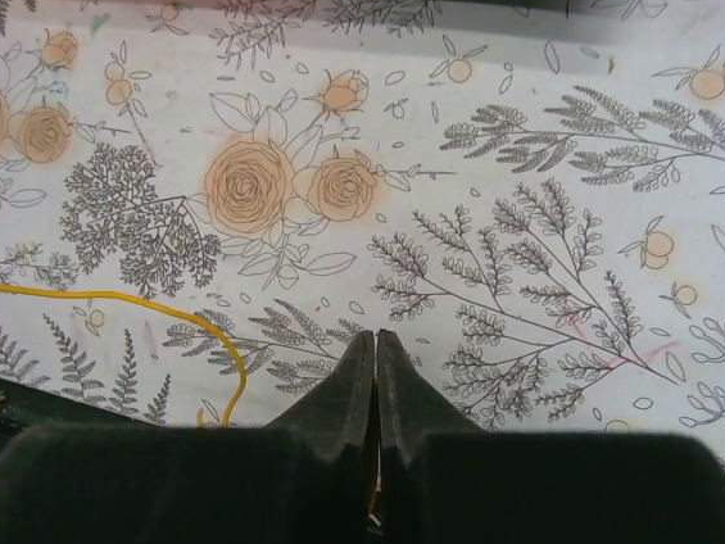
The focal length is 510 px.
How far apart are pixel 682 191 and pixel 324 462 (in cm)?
18.5

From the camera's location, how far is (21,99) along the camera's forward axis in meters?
0.242

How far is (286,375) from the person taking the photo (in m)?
0.206

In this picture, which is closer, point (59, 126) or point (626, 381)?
point (626, 381)

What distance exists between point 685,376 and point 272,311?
15.7cm

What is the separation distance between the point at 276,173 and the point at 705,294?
0.169m

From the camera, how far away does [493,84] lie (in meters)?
0.193

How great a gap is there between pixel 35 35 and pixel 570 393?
28.5 centimetres

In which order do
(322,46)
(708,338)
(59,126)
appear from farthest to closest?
(59,126)
(322,46)
(708,338)

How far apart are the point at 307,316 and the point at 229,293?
3.6cm

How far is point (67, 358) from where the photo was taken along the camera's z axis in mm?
230

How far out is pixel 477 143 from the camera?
0.193 metres

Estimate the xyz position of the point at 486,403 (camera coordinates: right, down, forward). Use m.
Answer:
(0.047, 0.050, 0.187)

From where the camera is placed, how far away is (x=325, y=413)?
0.280 ft

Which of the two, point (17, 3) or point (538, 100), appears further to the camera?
point (17, 3)

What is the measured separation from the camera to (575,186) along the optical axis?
184 millimetres

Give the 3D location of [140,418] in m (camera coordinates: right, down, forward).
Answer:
(-0.096, 0.064, 0.220)

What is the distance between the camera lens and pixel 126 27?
0.759 feet

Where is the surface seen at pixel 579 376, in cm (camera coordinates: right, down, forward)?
(7.9, 3.8, 18.1)

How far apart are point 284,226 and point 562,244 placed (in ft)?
0.360

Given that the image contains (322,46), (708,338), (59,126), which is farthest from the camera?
(59,126)

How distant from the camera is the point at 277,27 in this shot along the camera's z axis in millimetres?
215

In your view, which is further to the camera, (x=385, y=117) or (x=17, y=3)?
(x=17, y=3)
